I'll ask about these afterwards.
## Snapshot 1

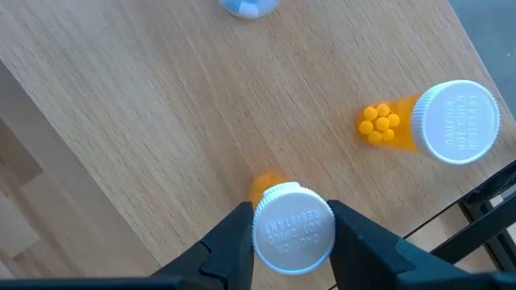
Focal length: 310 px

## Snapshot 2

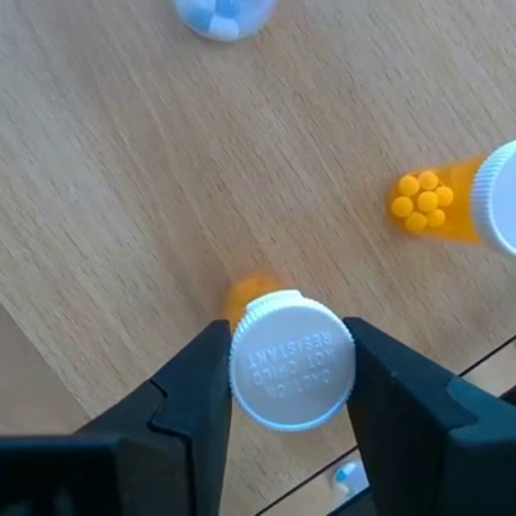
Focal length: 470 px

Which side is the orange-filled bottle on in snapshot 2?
Right.
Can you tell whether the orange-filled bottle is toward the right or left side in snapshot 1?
Right.
